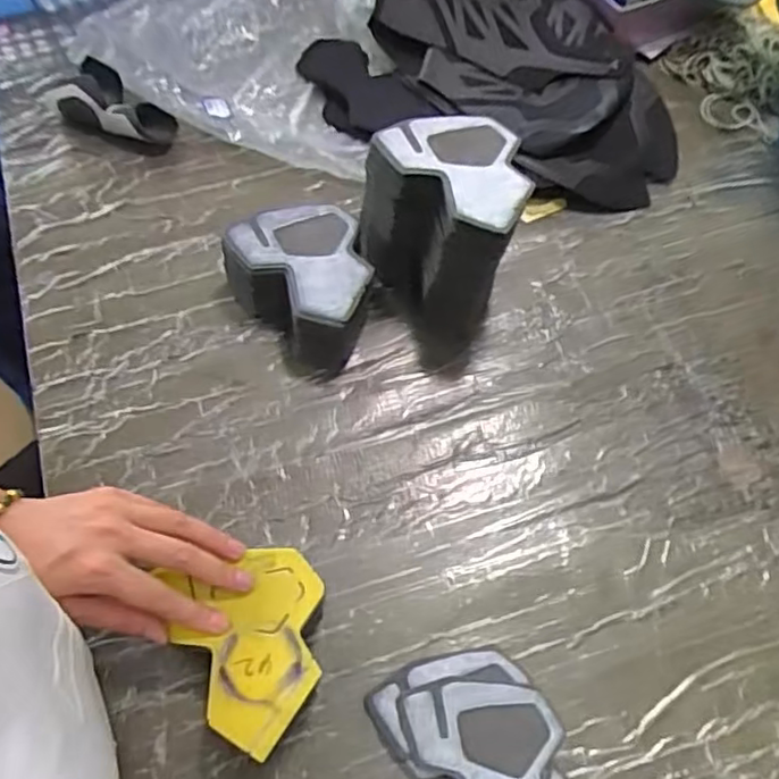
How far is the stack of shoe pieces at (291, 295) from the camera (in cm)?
58.5
